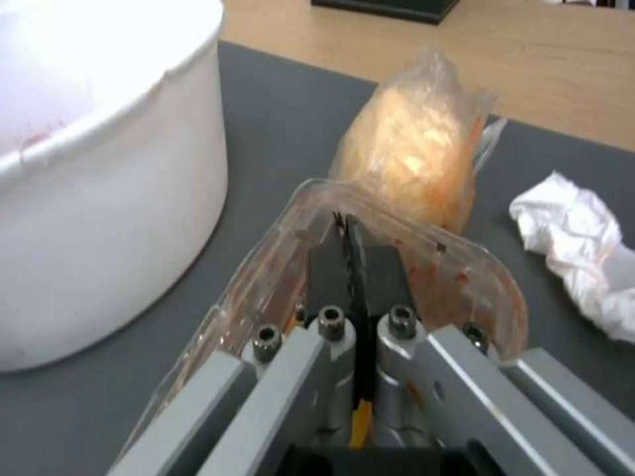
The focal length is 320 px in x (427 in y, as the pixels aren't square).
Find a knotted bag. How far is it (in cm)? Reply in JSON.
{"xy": [413, 142], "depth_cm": 16.5}
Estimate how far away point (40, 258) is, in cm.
12.1
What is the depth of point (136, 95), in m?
0.121
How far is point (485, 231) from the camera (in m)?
0.195
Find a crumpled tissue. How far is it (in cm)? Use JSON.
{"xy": [578, 235], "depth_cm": 16.4}
